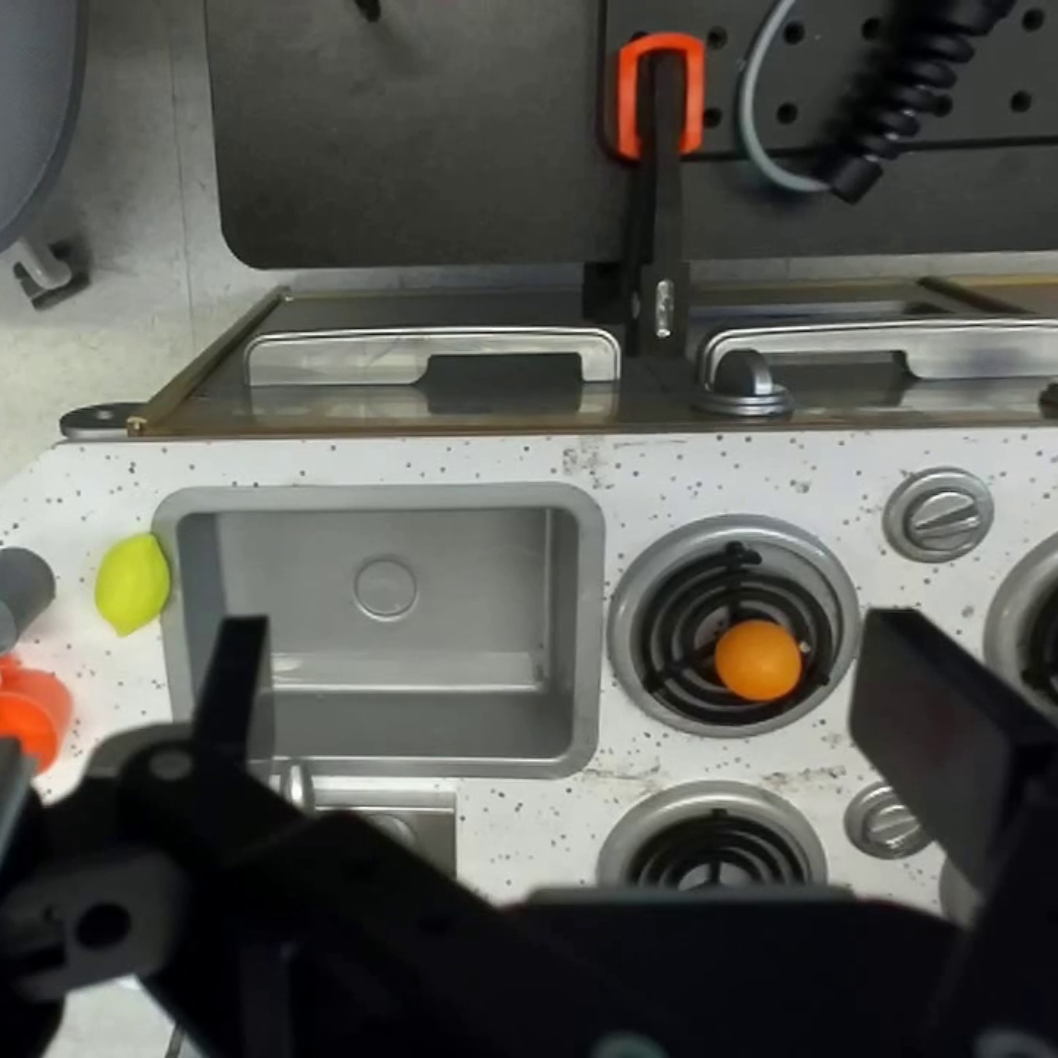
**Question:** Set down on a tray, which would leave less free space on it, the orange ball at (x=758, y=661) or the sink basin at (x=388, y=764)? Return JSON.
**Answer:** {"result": "the sink basin"}

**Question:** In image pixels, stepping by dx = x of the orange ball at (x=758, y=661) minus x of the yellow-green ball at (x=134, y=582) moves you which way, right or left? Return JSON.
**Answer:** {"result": "right"}

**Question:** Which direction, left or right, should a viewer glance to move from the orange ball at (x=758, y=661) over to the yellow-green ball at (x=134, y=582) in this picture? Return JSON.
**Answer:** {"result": "left"}

